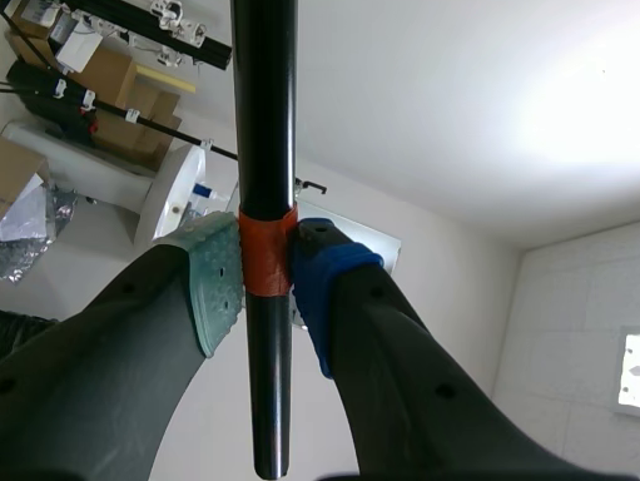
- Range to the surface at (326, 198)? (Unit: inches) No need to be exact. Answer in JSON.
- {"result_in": 101}
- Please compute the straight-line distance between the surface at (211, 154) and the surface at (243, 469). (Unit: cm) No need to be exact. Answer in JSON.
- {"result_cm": 149}
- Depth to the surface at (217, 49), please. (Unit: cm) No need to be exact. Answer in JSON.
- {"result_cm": 156}
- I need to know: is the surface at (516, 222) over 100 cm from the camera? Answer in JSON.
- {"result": true}
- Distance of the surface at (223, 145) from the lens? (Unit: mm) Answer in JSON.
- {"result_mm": 2419}
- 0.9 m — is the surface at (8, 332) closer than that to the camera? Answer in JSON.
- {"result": false}
